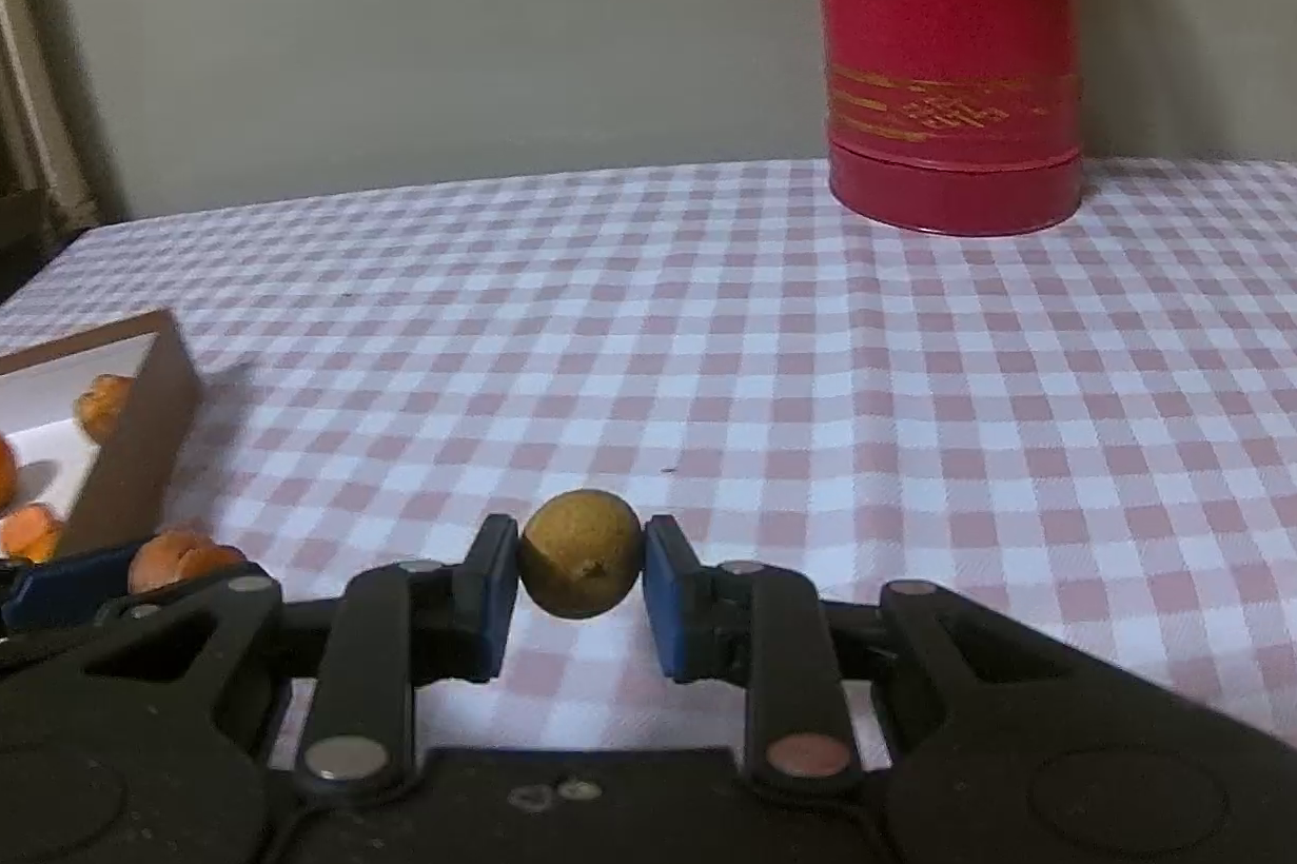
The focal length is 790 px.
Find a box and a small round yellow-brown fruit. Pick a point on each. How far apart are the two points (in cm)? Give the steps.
Box: pixel (145, 412), depth ≈ 28.2 cm
Small round yellow-brown fruit: pixel (582, 552), depth ≈ 12.9 cm
Offset across the image ≈ 17.6 cm
Depth offset = 28.2 − 12.9 = 15.3 cm
Distance = √(offset across the image² + depth offset²) = √(17.6² + 15.3²) = 23.3 cm
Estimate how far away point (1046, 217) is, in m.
0.345
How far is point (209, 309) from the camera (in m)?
0.436
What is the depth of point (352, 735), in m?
0.059
